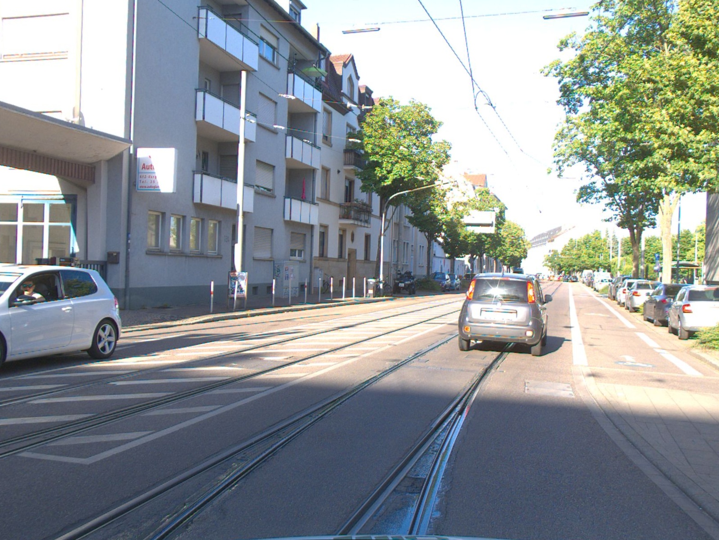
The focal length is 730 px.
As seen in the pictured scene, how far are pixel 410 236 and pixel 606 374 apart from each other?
51.2m

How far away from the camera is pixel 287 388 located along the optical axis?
9031 mm

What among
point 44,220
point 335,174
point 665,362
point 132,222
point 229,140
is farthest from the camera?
point 335,174

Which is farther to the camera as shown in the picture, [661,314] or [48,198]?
[661,314]

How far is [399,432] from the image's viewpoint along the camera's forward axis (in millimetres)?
6956

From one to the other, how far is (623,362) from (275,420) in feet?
28.0

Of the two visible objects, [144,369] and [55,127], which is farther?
[55,127]

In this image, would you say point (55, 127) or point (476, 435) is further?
point (55, 127)

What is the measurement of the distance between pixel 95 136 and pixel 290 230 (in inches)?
632

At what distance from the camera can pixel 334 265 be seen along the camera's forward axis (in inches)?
1675

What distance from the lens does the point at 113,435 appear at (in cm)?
633

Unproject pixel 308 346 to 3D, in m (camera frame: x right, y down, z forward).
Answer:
(-0.99, 1.41, 14.13)

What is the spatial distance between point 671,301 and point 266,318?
40.9 ft

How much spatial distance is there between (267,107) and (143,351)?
70.6ft

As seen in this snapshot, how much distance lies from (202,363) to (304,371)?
173cm

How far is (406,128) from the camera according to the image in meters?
40.9

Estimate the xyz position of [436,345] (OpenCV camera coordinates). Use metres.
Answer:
(1.61, 1.51, 15.28)

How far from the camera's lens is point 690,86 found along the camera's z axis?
16780 millimetres

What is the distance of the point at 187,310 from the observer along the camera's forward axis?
913 inches

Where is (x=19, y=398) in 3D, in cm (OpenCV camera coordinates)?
(-376, 135, 800)

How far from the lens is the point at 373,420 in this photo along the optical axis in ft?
24.2

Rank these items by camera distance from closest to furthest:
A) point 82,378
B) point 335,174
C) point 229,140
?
1. point 82,378
2. point 229,140
3. point 335,174

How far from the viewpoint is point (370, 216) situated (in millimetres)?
49750
